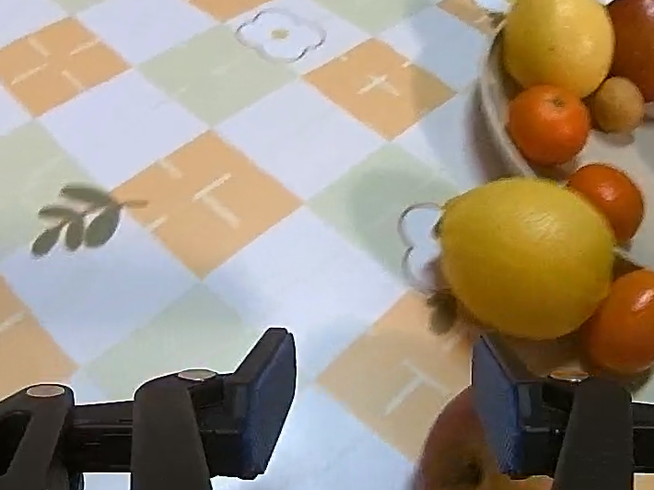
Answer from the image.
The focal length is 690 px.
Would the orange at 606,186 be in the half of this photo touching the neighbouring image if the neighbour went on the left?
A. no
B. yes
A.
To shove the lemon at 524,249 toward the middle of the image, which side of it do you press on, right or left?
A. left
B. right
B.
